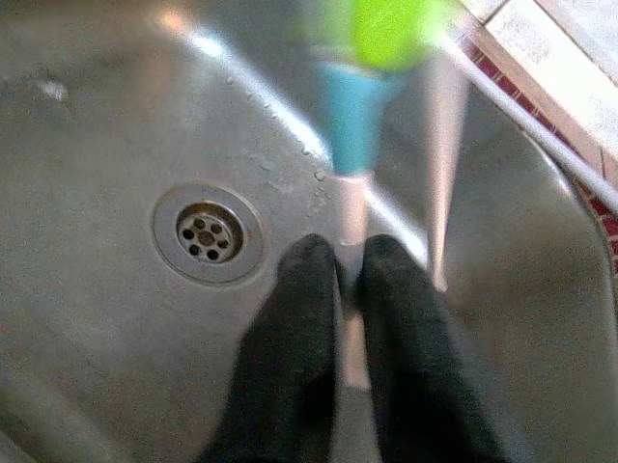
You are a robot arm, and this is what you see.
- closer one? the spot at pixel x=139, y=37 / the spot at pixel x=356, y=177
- The spot at pixel x=356, y=177 is nearer.
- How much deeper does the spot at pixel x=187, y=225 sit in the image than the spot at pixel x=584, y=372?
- The gap is 76 mm.
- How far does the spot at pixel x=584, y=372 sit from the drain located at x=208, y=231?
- Approximately 244 mm.
